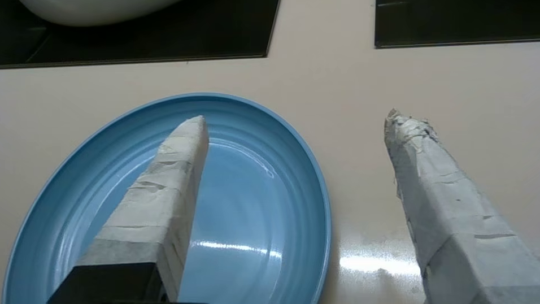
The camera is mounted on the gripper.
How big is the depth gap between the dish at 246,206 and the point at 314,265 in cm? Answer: 4.5 centimetres
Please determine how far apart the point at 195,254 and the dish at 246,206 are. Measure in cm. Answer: 4.2 centimetres
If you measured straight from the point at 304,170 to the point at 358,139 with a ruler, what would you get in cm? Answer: 4.7 centimetres
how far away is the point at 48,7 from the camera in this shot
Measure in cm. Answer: 33.6 centimetres
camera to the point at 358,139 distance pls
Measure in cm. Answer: 23.9 centimetres
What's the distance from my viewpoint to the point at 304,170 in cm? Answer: 21.7 centimetres
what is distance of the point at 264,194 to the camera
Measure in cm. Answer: 23.2 centimetres
